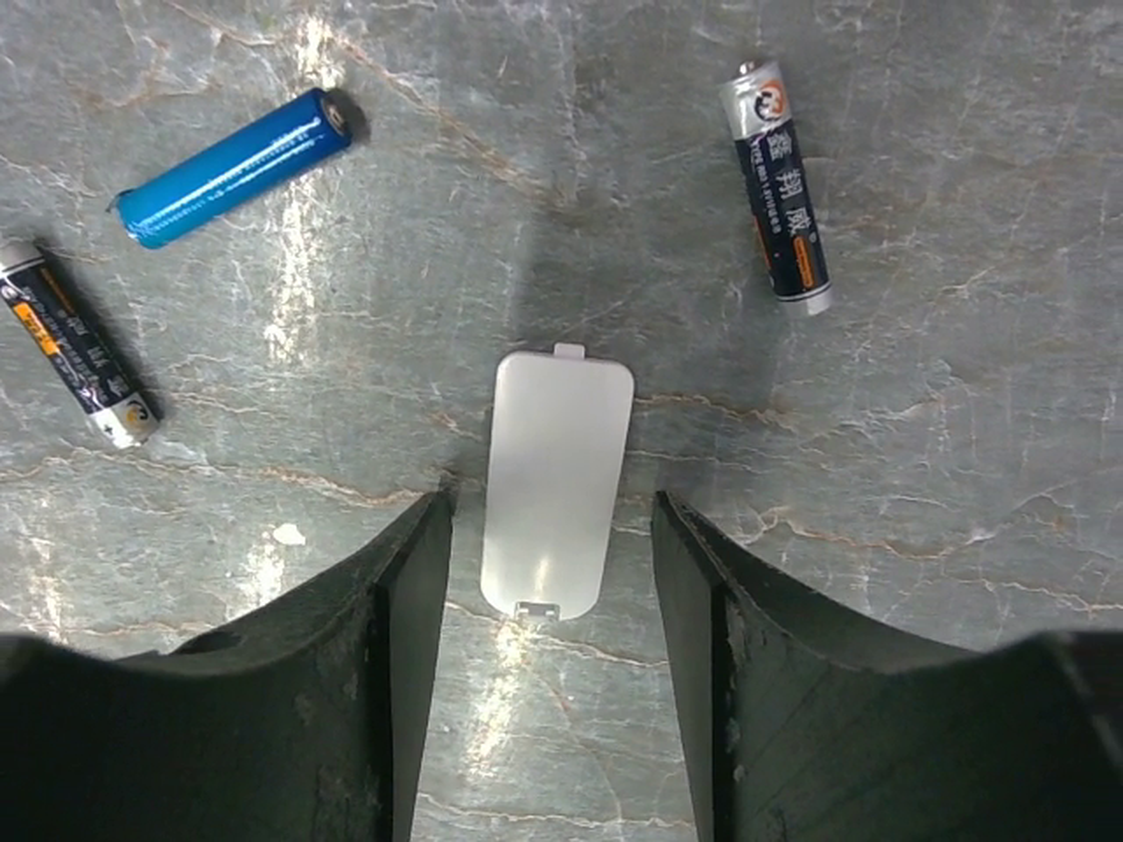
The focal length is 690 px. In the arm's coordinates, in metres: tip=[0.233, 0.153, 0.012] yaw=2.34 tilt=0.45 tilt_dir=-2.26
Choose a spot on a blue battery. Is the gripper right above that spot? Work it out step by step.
Blue battery: at (306, 130)
Spot straight below the gripper: (548, 499)
Offset right in the image ~ -0.038 m
Offset up in the image ~ 0.076 m
Image right, in the arm's axes = (cos(yaw), sin(yaw)) = (cos(2.34), sin(2.34)) = (-0.696, 0.718)
Image up, in the arm's axes = (-sin(yaw), cos(yaw)) = (-0.718, -0.696)
Move = offset right * image right + offset up * image up = -0.038 * (-0.696, 0.718) + 0.076 * (-0.718, -0.696) = (-0.028, -0.080) m
Target = tip + move = (0.233, 0.153) + (-0.028, -0.080) = (0.205, 0.073) m
Distance to move = sqrt((-0.028)**2 + (-0.080)**2) = 0.085 m
Lined up (within 0.02 m)? 0.085 >= 0.02, so no
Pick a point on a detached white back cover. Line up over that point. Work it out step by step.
Detached white back cover: at (564, 404)
Spot straight below the gripper: (548, 499)
Offset right in the image ~ 0.004 m
Offset up in the image ~ 0.024 m
Image right, in the arm's axes = (cos(yaw), sin(yaw)) = (cos(2.34), sin(2.34)) = (-0.696, 0.718)
Image up, in the arm's axes = (-sin(yaw), cos(yaw)) = (-0.718, -0.696)
Move = offset right * image right + offset up * image up = 0.004 * (-0.696, 0.718) + 0.024 * (-0.718, -0.696) = (-0.020, -0.014) m
Target = tip + move = (0.233, 0.153) + (-0.020, -0.014) = (0.213, 0.139) m
Distance to move = sqrt((-0.020)**2 + (-0.014)**2) = 0.024 m
Already lined up (within 0.02 m)? 0.024 >= 0.02, so no
